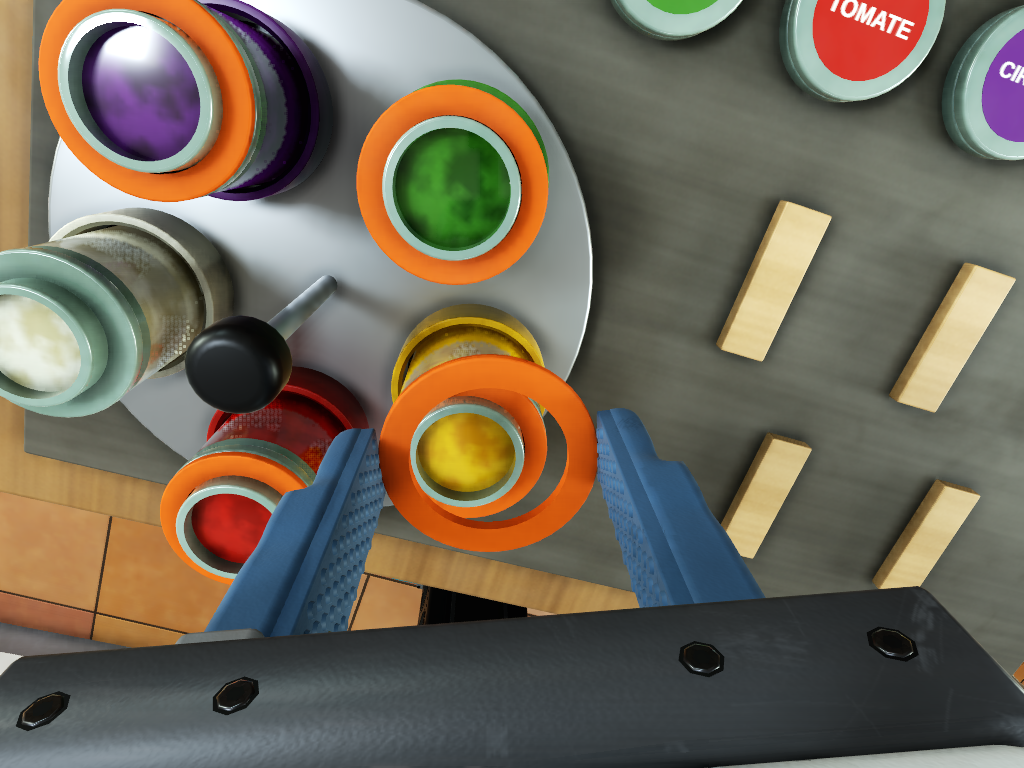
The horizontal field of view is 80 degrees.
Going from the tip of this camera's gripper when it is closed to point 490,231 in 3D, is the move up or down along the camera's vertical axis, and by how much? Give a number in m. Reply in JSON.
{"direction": "up", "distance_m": 0.064}

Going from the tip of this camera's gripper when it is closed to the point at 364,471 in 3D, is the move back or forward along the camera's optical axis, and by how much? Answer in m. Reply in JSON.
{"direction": "back", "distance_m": 0.019}

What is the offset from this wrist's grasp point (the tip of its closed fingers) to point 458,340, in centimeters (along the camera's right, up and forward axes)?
(-1.5, 3.5, 7.7)

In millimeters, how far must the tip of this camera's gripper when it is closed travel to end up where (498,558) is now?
191

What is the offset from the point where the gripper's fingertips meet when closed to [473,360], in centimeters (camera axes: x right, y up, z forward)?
(-0.3, 2.4, -1.4)

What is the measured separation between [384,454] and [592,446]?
53mm

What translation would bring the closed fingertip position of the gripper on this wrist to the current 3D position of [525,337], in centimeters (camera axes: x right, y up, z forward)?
(1.2, 3.7, 9.5)

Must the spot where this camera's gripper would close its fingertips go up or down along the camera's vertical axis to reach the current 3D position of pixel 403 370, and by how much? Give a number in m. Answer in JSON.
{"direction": "up", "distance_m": 0.024}

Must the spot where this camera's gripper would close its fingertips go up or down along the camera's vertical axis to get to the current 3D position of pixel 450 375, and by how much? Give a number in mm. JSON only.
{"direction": "up", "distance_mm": 20}

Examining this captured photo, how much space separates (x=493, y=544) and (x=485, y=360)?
54 millimetres

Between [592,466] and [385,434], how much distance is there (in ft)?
0.177

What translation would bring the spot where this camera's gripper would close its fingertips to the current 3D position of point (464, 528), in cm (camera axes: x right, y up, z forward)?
(-0.7, -2.1, 0.3)

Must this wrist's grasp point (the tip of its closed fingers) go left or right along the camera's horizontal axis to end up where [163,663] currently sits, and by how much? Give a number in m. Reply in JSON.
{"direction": "left", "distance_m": 0.034}

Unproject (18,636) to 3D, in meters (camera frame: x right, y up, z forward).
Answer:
(-1.159, -0.593, 1.445)

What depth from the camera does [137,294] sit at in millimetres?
207

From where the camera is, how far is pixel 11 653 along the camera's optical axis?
1404 millimetres

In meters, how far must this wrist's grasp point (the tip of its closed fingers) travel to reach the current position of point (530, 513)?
0.021

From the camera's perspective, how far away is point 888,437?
12.48 inches

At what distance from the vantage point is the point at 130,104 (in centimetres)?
17.1

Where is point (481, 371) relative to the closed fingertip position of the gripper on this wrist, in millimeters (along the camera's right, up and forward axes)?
(-1, 21, -13)
